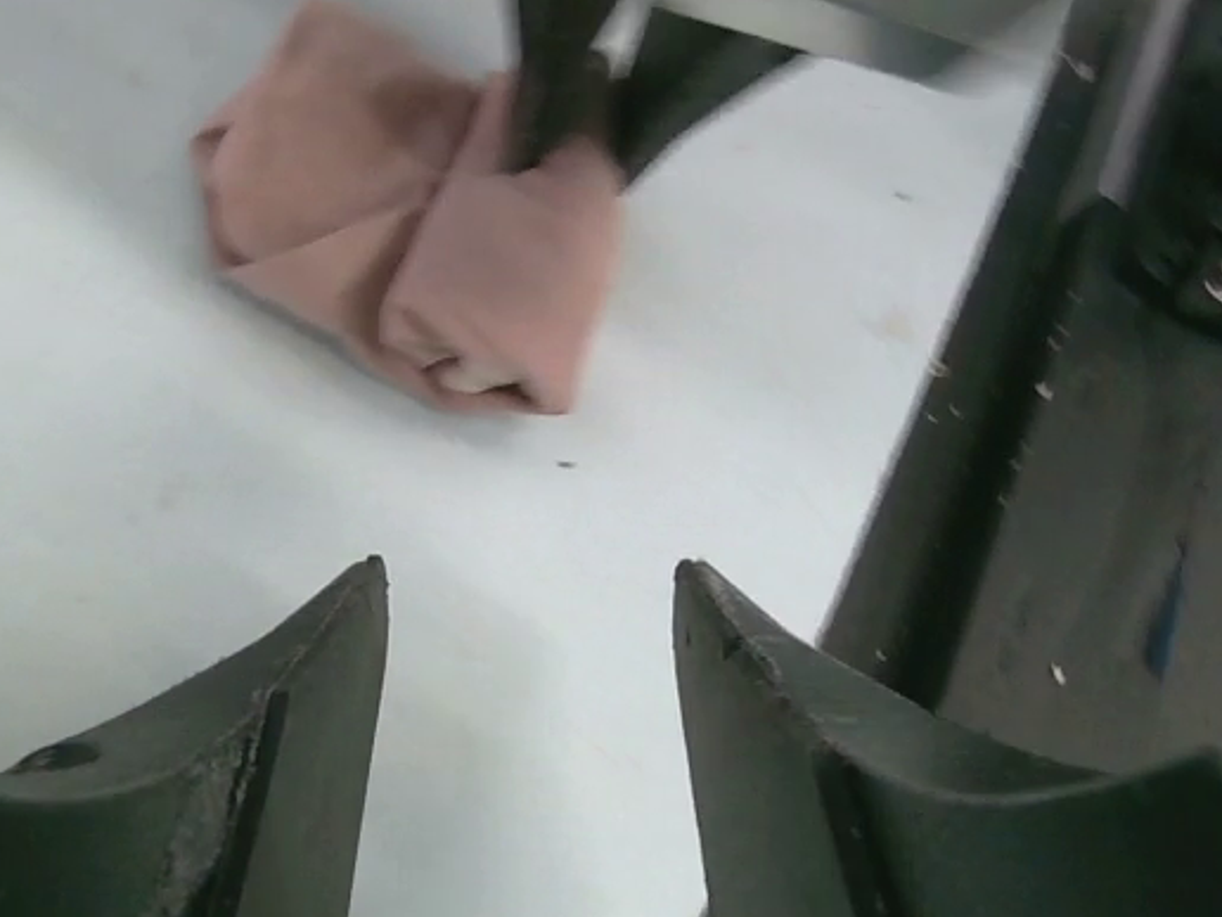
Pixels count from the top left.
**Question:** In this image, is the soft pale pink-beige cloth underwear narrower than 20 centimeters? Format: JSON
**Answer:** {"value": true}

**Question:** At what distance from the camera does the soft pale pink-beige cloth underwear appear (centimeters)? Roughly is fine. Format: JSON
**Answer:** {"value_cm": 22}

